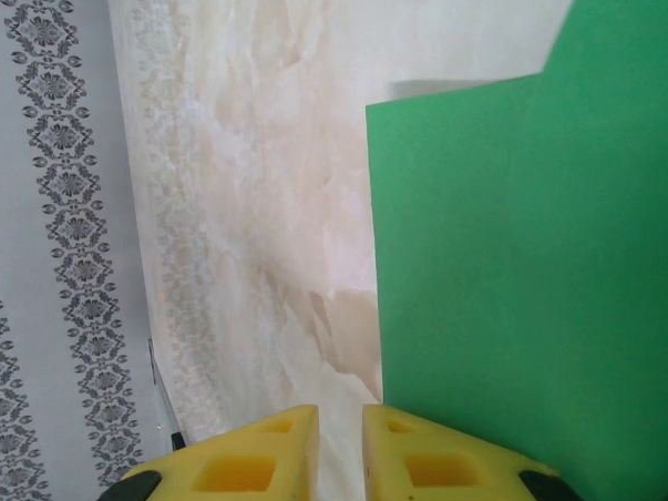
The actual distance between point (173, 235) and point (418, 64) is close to 285 millimeters.
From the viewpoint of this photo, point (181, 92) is 238 millimeters away.
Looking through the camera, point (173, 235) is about 328 millimeters away.
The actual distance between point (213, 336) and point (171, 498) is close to 206 millimeters.
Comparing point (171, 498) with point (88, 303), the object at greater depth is point (88, 303).
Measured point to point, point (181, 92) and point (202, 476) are 221 millimeters apart.
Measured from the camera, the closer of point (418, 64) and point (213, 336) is point (418, 64).
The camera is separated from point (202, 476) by 63 millimeters.
